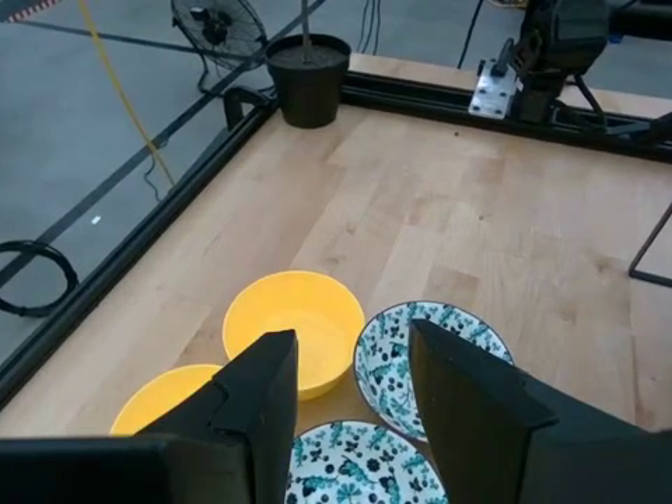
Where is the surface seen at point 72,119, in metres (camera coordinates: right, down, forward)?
(-1.363, -0.684, 2.245)

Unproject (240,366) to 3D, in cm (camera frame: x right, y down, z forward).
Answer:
(-1.7, 2.0, 8.0)

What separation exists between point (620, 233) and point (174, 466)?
1.941 feet

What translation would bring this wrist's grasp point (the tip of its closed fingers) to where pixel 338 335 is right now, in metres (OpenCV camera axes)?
(-0.001, 0.055, 0.299)

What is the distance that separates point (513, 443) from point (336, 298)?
35.0 cm

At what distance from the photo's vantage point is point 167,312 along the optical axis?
43.9 cm

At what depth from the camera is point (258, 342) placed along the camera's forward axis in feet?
0.31

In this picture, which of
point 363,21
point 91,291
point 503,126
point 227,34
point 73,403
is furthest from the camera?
point 363,21

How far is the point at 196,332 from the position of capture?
42.4 centimetres

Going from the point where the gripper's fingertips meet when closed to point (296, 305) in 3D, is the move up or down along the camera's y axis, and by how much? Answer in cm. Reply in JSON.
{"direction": "down", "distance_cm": 3.1}

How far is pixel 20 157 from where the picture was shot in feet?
6.63

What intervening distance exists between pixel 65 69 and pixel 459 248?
9.855 feet

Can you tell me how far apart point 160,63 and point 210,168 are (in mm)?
2522

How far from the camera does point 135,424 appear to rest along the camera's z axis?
326mm

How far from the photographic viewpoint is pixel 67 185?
188.5cm

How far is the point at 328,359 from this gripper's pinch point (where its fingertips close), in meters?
0.29

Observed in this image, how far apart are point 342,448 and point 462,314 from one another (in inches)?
5.80

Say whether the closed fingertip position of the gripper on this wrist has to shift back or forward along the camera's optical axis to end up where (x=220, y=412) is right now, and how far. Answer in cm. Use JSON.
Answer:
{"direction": "back", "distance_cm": 4.6}

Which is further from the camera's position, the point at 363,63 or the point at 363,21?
the point at 363,21

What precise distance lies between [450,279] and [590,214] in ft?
0.67

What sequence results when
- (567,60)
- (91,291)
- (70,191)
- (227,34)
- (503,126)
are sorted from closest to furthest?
(91,291)
(567,60)
(503,126)
(70,191)
(227,34)

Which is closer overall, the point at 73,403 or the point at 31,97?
the point at 73,403

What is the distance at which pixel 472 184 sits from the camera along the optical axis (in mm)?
583

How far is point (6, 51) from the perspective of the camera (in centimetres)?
282.8

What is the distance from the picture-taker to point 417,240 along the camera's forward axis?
1.690 feet

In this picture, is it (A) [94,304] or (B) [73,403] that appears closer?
(B) [73,403]

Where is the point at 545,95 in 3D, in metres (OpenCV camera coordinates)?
(0.280, -0.210, 0.627)
